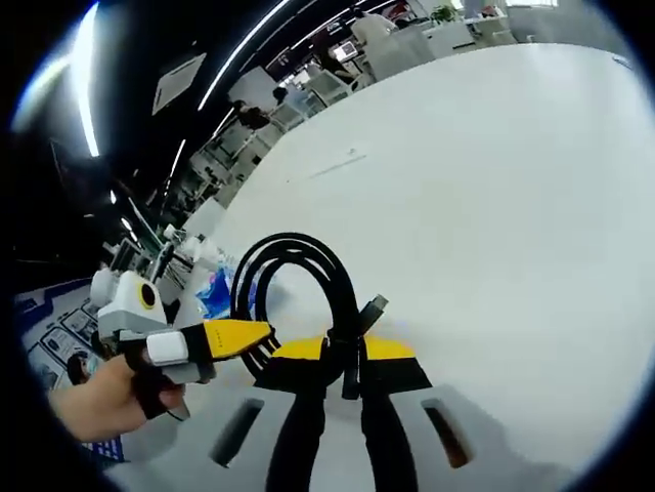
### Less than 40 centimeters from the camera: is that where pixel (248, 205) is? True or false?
False.

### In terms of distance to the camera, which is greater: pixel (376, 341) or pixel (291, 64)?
Pixel (291, 64).

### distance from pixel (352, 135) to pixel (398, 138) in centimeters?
16.3 centimeters.

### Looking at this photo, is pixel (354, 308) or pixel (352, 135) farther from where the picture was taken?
Pixel (352, 135).

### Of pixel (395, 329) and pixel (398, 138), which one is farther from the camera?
Pixel (398, 138).

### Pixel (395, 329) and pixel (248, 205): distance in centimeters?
62.7 centimeters.

